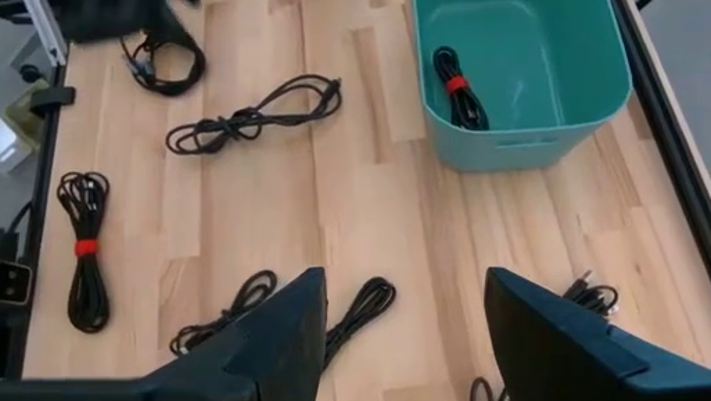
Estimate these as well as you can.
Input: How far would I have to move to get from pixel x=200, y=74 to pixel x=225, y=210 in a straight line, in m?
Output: Approximately 0.20 meters.
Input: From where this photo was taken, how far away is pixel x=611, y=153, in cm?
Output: Depth: 50 centimeters.
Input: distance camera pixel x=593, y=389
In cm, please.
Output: 6 centimeters or so.
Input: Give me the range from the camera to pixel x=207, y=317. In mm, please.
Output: I'd say 479 millimeters.
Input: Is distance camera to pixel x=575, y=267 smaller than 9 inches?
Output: no
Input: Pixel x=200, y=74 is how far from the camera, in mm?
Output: It's roughly 593 millimeters from the lens.
